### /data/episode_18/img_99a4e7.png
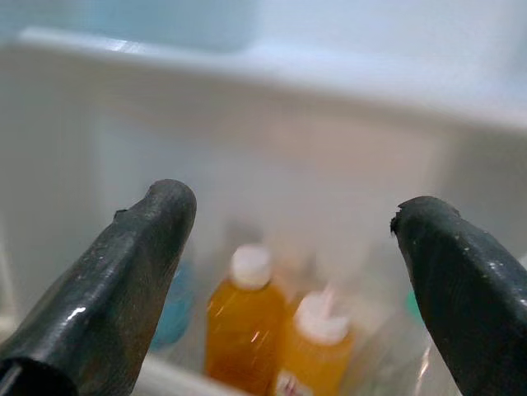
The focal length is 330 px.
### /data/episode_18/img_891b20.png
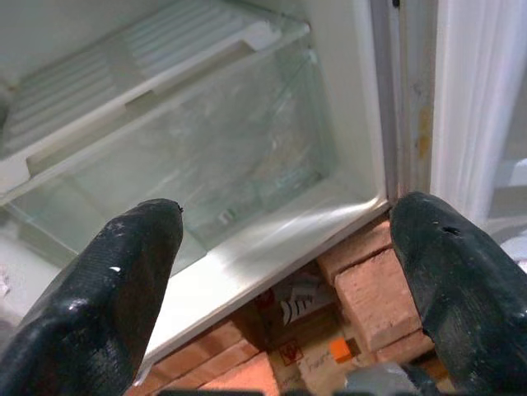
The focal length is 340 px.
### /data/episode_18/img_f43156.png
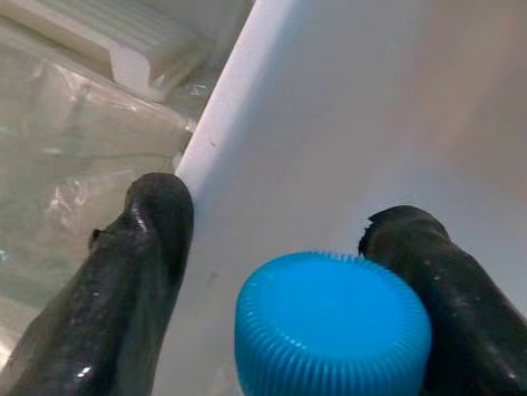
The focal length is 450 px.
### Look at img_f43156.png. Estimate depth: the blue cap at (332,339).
About 6.2cm

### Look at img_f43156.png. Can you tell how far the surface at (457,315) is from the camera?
About 6.6cm

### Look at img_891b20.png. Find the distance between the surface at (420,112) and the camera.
About 29.5cm

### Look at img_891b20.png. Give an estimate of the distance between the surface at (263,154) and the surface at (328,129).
About 9.8cm

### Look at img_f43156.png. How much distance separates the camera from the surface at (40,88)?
About 29.4cm

